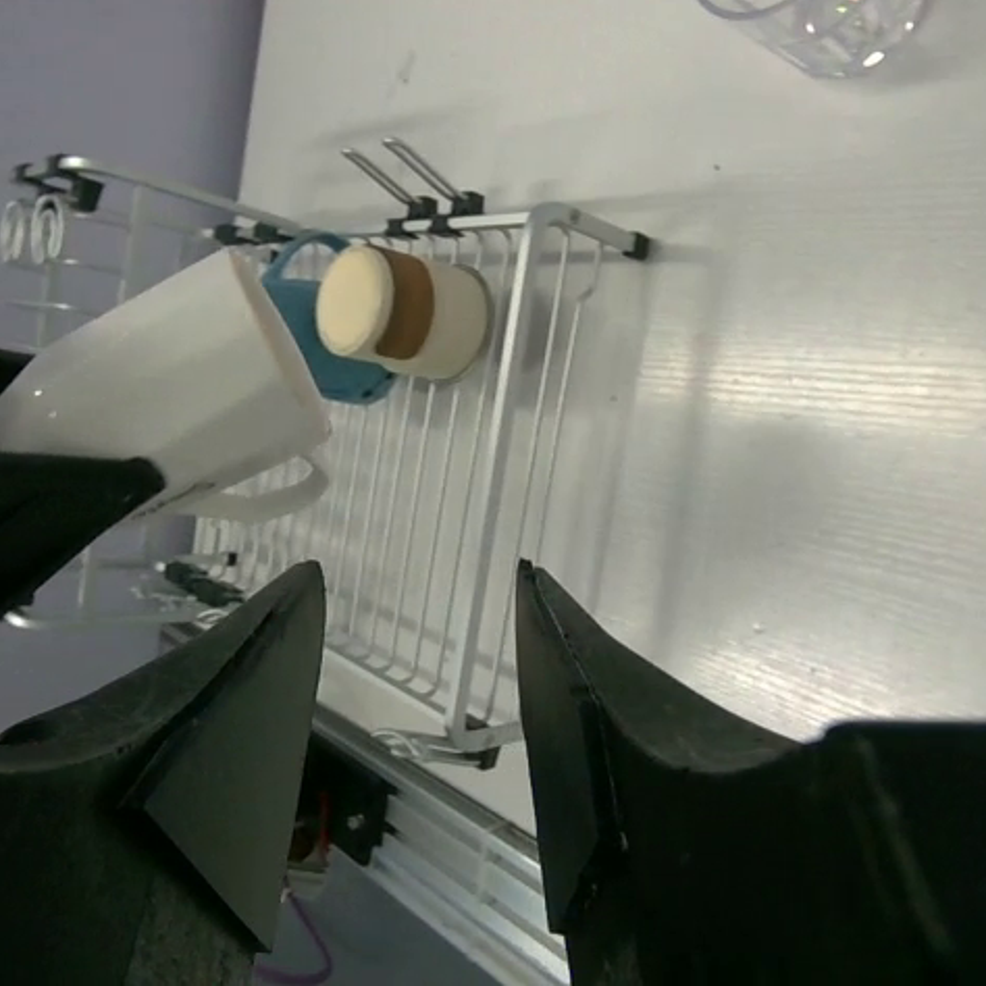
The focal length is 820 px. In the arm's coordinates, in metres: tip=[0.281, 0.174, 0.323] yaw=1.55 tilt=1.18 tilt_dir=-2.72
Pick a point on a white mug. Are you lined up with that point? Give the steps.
White mug: pixel (190, 381)
Spot straight below the gripper: (947, 575)
Offset right in the image ≈ -0.150 m
Offset up in the image ≈ 0.068 m
Image right, in the arm's axes = (cos(yaw), sin(yaw)) = (cos(1.55), sin(1.55)) = (0.021, 1.000)
Image up, in the arm's axes = (-sin(yaw), cos(yaw)) = (-1.000, 0.021)
Move = offset right * image right + offset up * image up = -0.150 * (0.021, 1.000) + 0.068 * (-1.000, 0.021) = (-0.071, -0.149) m
Target = tip + move = (0.281, 0.174) + (-0.071, -0.149) = (0.210, 0.025) m
Length of the move = sqrt((-0.071)^2 + (-0.149)^2) = 0.165 m
Lined up (within 0.02 m)? 0.165 >= 0.02, so no
